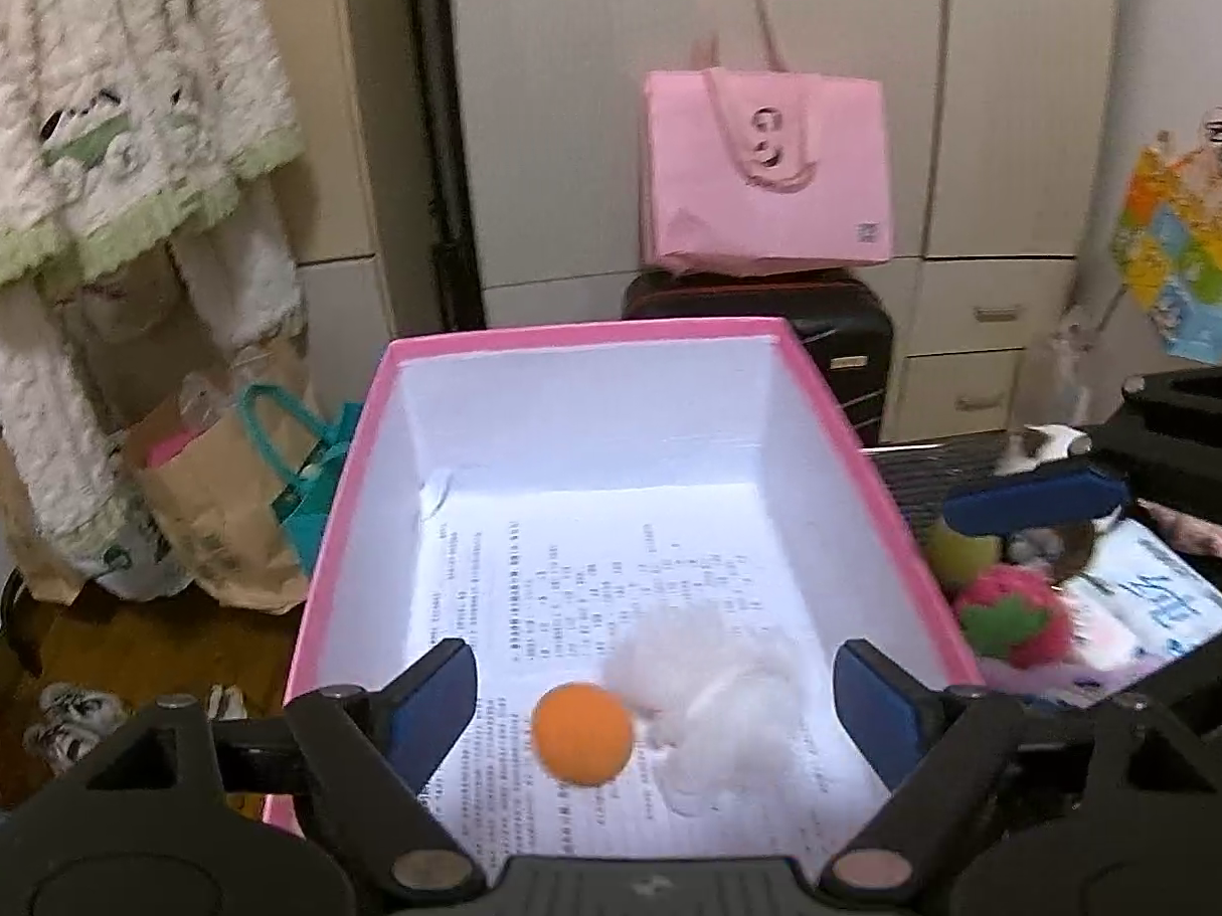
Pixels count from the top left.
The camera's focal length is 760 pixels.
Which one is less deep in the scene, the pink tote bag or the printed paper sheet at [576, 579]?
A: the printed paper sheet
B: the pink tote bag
A: the printed paper sheet
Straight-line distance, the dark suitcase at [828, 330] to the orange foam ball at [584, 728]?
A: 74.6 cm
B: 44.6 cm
A: 74.6 cm
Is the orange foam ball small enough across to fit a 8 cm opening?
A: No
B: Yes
B: Yes
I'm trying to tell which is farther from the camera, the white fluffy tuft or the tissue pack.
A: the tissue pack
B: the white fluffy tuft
A: the tissue pack
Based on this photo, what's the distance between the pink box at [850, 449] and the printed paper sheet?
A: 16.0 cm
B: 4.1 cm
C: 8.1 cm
A: 16.0 cm
